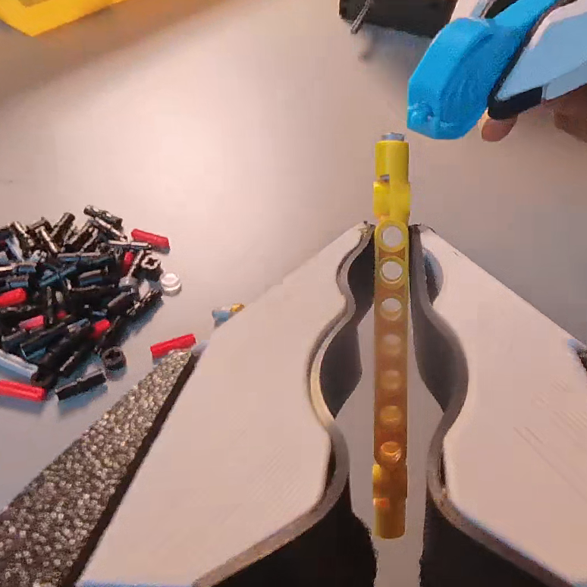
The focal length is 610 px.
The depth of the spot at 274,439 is 82 millimetres.
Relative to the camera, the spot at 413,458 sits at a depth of 206 millimetres.
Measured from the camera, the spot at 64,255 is 259 millimetres away.
